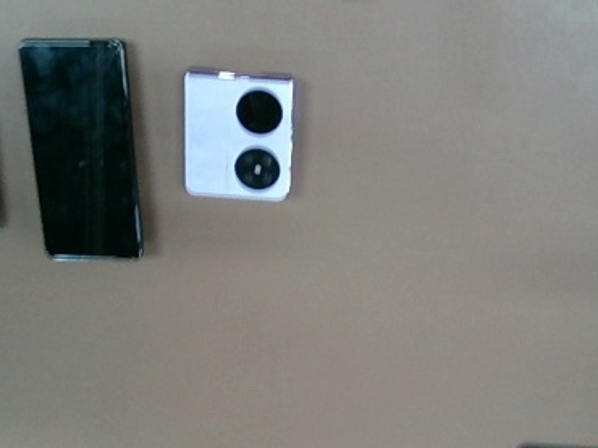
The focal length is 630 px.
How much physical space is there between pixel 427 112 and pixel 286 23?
11.5cm

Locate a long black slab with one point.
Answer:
(80, 146)

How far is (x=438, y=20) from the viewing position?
42.2 centimetres

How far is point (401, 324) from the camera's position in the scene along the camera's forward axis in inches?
19.36

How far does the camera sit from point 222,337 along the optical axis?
1.657 feet

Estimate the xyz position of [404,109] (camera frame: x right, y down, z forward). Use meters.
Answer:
(0.075, -0.081, 0.441)

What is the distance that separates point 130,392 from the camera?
52.5 centimetres

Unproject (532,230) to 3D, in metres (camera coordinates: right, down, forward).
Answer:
(0.177, 0.005, 0.462)

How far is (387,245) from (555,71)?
0.172 meters

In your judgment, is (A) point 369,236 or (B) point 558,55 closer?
(B) point 558,55

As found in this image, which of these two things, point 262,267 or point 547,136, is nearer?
point 547,136

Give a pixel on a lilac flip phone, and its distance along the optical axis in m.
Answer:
(240,133), 0.441 m

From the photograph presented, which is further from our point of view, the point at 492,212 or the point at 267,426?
the point at 267,426

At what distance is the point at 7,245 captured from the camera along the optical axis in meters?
0.493

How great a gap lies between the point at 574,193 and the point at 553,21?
124 millimetres

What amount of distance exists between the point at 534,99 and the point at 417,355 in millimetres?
216

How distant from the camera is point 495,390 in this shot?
505mm

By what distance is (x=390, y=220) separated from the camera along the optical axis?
18.39 inches

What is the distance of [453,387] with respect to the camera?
0.506m
